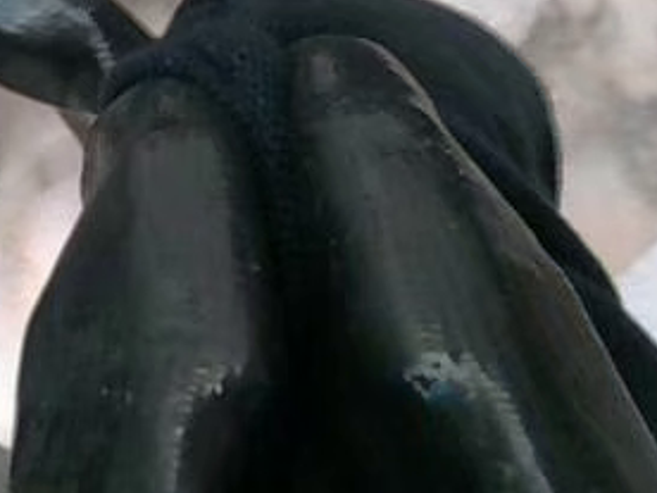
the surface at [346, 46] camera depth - 8.9cm
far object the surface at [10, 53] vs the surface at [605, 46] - the surface at [605, 46]
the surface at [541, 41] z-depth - 107.2cm
